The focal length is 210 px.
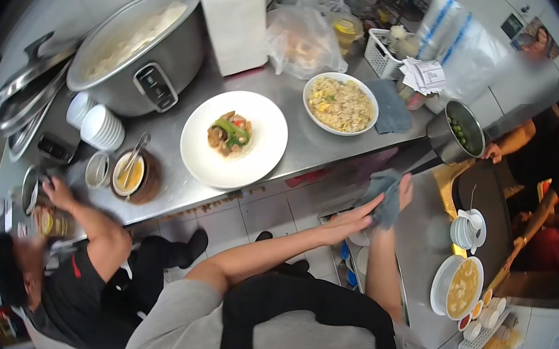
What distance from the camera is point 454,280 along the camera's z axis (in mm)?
358

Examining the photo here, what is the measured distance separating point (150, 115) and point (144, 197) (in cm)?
28.0

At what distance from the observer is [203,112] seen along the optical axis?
19.79 inches

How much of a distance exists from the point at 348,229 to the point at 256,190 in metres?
1.018

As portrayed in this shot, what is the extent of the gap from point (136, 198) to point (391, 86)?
0.800 metres

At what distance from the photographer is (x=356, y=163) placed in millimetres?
845

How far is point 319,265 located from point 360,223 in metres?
0.906

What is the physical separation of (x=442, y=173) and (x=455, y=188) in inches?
2.86

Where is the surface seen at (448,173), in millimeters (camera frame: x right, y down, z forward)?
(530, -11, 505)

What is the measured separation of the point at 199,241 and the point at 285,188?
622 millimetres

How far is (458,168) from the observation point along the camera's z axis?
1.667 feet

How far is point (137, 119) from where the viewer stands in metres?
0.549

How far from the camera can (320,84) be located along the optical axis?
0.535 meters

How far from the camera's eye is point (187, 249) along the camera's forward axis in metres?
1.020

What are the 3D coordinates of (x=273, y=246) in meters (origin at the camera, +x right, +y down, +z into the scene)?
(-0.011, 0.121, 0.345)

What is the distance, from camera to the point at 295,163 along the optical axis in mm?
542

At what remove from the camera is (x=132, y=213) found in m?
0.461

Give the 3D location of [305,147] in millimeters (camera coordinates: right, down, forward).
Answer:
(70, -72, 563)
